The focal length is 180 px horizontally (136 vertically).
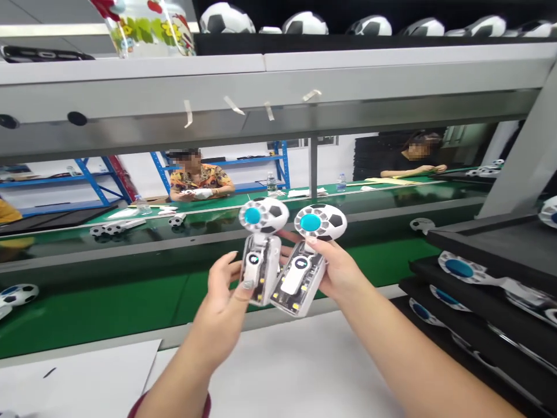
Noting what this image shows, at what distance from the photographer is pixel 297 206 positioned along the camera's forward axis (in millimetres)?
1276

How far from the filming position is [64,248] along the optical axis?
32.63 inches

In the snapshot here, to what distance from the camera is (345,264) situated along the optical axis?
216 mm

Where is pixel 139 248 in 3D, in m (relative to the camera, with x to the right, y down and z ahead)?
(-0.503, 0.188, 0.620)

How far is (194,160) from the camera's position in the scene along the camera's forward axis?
4.354 ft

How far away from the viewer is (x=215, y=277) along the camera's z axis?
7.66 inches

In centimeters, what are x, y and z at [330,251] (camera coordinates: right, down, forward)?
(6.0, 6.5, 21.7)

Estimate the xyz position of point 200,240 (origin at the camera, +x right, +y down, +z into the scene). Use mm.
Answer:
(-316, 166, 711)

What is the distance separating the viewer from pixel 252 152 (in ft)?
10.88

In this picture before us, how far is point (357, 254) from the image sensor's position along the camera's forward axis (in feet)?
2.49

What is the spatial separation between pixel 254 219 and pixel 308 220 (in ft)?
0.22

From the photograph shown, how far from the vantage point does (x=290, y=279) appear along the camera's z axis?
219 millimetres

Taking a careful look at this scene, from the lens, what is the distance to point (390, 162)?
6.107 feet
